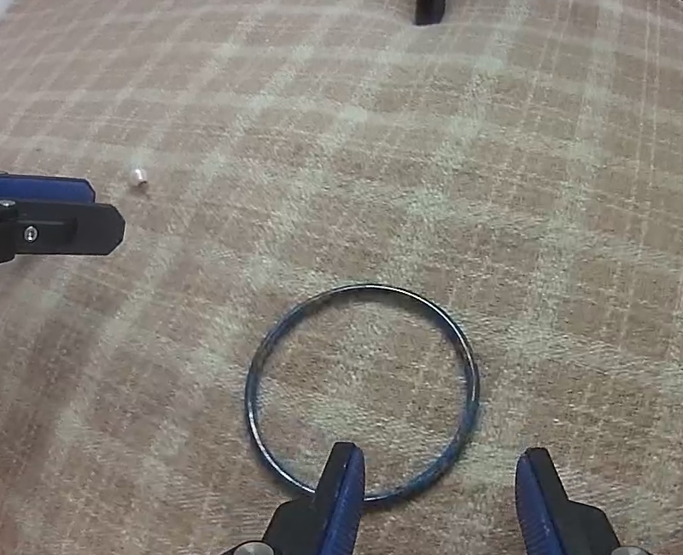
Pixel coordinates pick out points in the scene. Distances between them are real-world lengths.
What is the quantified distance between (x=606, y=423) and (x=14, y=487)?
213mm

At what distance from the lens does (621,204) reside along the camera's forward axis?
0.167 m

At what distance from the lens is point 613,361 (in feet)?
0.458

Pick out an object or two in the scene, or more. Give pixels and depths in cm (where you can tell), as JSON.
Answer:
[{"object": "thin blue bangle", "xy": [361, 393]}, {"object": "plaid blanket", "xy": [342, 136], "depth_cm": 21.0}]

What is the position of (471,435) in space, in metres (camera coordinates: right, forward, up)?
(0.036, 0.140, -0.045)

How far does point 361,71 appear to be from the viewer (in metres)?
0.231

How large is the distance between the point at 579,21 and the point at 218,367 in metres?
0.232

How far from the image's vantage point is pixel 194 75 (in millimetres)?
261

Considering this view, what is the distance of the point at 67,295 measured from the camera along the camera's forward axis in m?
0.204

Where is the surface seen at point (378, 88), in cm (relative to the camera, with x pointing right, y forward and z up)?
(1.4, 22.2, 8.4)

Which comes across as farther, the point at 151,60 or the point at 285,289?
the point at 151,60

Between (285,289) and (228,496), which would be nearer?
(228,496)

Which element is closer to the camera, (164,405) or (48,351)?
(164,405)

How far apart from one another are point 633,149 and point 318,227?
125 millimetres

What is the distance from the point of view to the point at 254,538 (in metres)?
0.139

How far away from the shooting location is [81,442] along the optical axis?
16.8 centimetres

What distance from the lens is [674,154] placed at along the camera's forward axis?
0.174m

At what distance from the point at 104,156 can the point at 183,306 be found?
11.3cm
